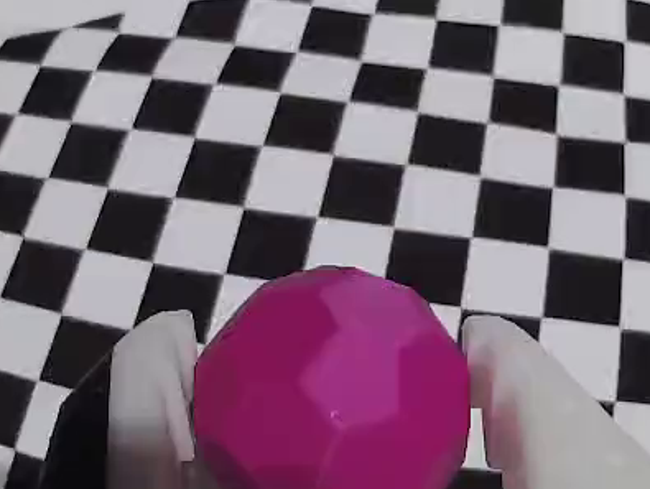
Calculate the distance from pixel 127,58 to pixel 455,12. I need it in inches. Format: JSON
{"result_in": 4.1}
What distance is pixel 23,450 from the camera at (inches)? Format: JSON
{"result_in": 8.1}
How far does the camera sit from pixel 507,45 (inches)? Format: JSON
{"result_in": 10.5}
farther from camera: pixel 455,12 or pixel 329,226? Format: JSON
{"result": "pixel 455,12"}
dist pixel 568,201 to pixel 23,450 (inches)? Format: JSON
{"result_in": 6.1}
